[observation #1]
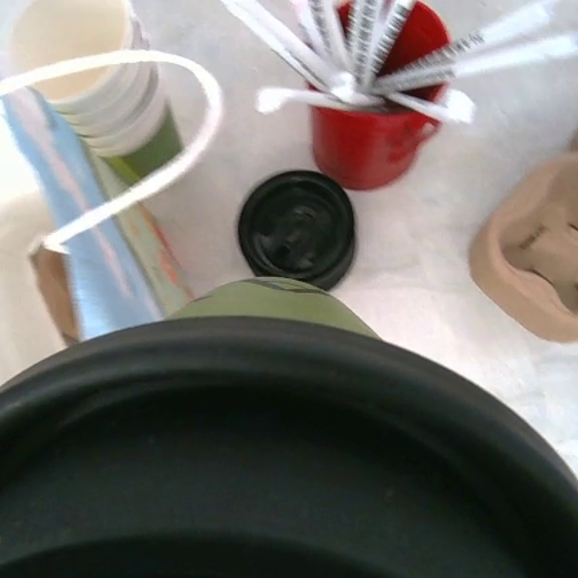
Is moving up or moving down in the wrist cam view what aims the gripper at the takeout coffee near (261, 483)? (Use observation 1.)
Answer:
up
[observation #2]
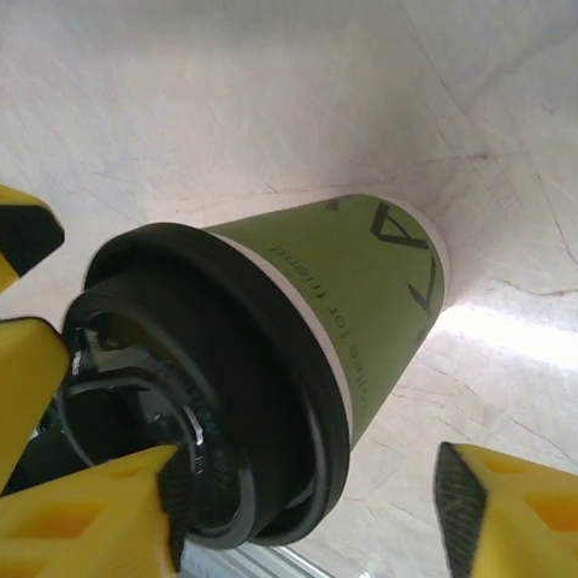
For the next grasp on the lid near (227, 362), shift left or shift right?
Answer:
left
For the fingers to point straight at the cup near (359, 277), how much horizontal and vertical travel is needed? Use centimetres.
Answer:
1.3 cm right, 2.0 cm up
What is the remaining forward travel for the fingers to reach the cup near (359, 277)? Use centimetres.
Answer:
about 4.8 cm
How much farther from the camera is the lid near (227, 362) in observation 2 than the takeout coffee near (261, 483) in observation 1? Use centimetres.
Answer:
4.5 cm
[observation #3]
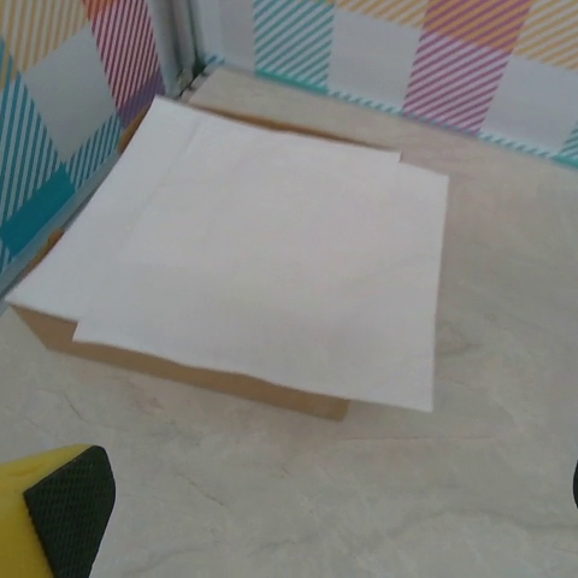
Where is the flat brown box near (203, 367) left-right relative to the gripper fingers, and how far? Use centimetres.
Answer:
7.3 cm left
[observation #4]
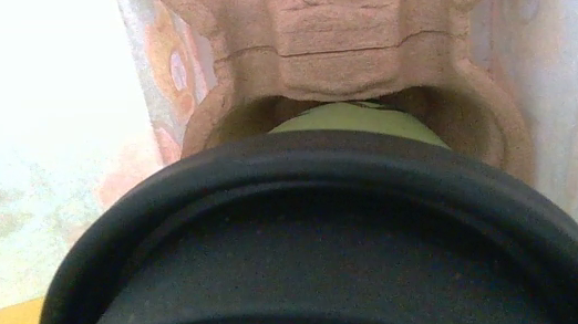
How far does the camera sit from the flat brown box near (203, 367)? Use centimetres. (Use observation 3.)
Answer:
about 25.1 cm
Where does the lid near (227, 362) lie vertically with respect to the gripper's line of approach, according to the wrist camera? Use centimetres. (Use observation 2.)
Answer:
1.8 cm up
